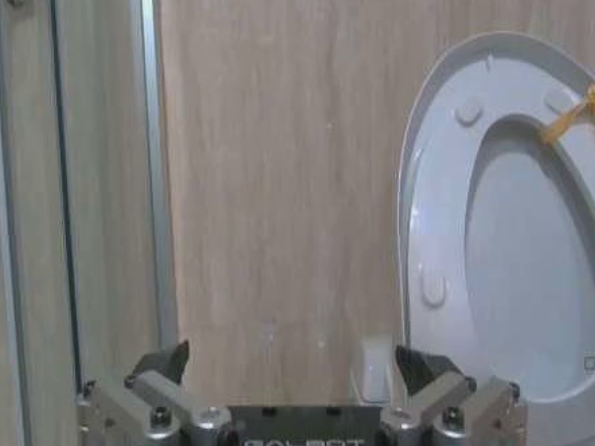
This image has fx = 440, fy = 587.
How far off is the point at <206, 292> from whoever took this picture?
37.5 in

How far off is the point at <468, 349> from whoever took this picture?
23.2 in

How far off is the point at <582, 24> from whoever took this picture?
36.9 in

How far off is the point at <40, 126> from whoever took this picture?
20.4 in

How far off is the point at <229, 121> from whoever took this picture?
36.8 in

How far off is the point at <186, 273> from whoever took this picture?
37.4 in

